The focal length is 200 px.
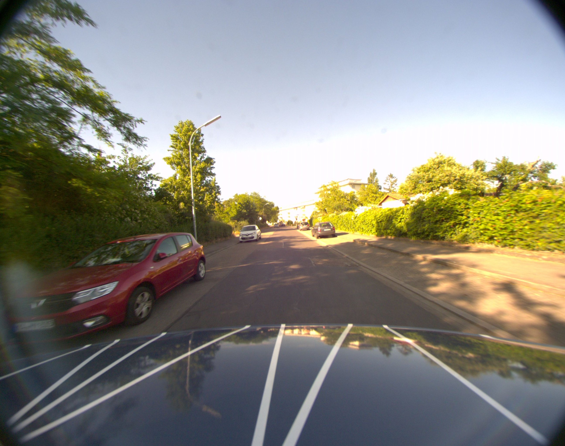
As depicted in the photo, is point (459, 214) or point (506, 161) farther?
point (506, 161)

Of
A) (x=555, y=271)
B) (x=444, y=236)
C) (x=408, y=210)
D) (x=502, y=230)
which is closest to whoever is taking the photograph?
(x=555, y=271)

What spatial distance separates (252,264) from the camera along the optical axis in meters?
8.28

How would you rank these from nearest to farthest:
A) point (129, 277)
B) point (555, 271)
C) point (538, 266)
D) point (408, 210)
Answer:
point (129, 277) → point (555, 271) → point (538, 266) → point (408, 210)

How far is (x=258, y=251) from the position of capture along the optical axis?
1192 centimetres

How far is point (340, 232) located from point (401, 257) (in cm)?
1444

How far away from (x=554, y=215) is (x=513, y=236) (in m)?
1.10

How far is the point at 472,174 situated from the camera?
33.0 feet

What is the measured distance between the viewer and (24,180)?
6639 millimetres

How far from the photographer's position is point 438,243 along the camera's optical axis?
29.1 feet

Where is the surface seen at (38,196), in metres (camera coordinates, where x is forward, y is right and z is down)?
(6.83, -8.46, -0.97)

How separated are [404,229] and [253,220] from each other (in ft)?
105

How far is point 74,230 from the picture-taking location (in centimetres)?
667

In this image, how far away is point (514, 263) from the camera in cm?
548

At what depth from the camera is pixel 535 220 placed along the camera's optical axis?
17.6ft

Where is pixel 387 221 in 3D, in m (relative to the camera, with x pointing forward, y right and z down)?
(12.11, 6.34, -0.25)

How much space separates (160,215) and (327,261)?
33.1ft

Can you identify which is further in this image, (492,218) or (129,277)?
(492,218)

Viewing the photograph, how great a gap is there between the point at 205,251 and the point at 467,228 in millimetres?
13378

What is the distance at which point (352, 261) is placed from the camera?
830 cm

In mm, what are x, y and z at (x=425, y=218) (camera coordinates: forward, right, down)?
(8745, 6255, -283)

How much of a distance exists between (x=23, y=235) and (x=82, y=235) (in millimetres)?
1281

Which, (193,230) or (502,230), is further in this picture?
(193,230)
